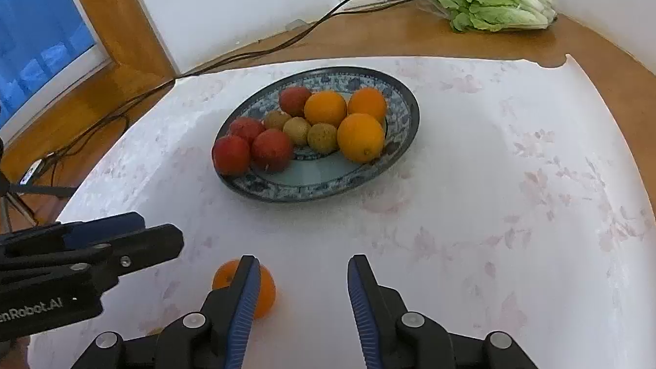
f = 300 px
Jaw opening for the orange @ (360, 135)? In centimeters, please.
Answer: about 3.3 cm
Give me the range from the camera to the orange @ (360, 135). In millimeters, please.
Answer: about 198 mm
